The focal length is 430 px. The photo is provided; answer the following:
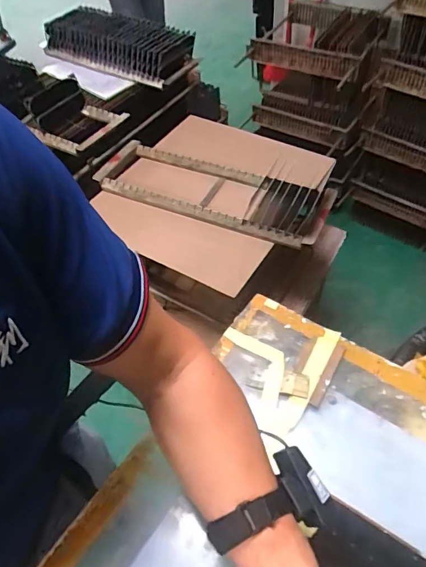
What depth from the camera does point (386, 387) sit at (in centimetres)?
56.1

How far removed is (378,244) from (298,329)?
55.62 inches

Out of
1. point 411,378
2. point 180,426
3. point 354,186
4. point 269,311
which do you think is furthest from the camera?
point 354,186

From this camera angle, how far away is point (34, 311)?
0.875 ft

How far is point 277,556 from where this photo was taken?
355mm

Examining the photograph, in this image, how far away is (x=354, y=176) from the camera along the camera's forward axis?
179.0 centimetres

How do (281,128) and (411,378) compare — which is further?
(281,128)

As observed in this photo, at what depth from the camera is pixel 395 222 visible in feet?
5.942

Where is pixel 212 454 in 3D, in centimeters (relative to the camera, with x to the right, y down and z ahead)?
(0.0, 14.9, 37.5)

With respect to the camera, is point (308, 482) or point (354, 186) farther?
point (354, 186)

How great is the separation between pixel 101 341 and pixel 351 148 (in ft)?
4.984

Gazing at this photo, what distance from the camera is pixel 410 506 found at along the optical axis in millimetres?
484

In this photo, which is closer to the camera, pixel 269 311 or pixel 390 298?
pixel 269 311

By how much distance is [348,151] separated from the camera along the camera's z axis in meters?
1.613

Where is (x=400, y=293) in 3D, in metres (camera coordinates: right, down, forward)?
(0.745, 0.039, 1.697)

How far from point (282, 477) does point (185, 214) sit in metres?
0.657

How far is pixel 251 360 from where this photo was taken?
0.601 meters

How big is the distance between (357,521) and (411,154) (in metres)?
1.419

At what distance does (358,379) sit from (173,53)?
42.12 inches

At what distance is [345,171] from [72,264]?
5.638ft

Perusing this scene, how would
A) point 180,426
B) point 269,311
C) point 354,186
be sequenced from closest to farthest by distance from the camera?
point 180,426, point 269,311, point 354,186

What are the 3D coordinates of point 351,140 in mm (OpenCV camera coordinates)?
(516, -536, 1593)

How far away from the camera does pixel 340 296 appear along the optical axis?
1786 millimetres
